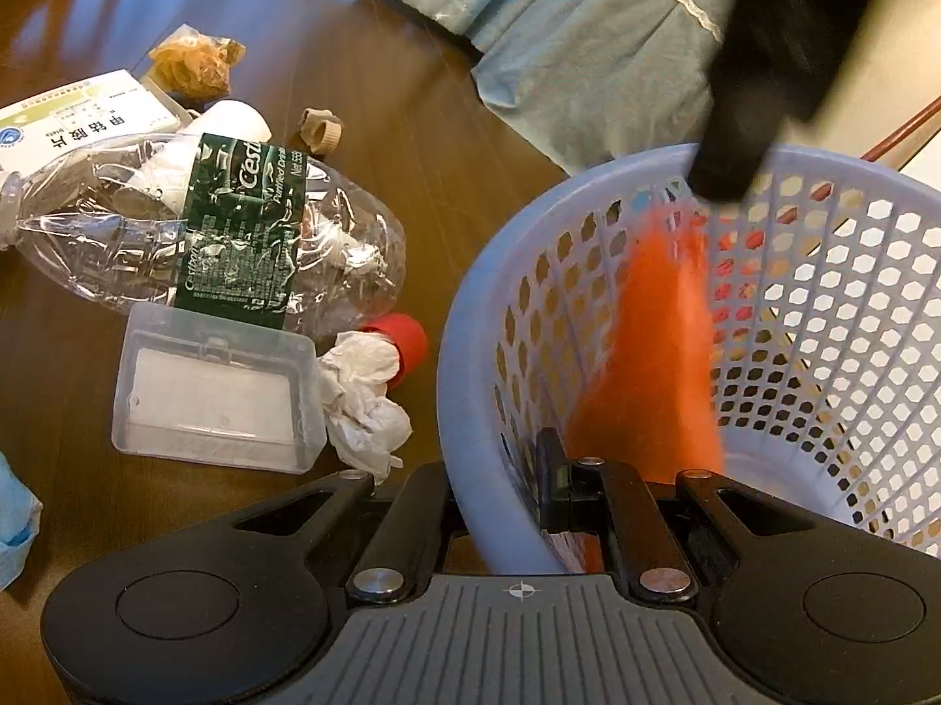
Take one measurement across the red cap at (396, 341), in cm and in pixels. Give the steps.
Real span ≈ 3.2 cm
Opposite edges: (384, 316), (412, 370)
Span in the image = sqrt((412 - 384)^2 + (370 - 316)^2) = 61 px
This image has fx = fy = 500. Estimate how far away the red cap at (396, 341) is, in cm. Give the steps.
Distance from the camera = focal length * real span / span in the image = 500 * 3.2 / 61 = 26.2 cm
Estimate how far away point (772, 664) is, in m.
0.041
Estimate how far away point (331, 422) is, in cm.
20.1
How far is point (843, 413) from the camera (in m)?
0.226
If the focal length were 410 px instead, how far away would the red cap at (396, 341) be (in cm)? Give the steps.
Distance from the camera = focal length * real span / span in the image = 410 * 3.2 / 61 = 21.5 cm
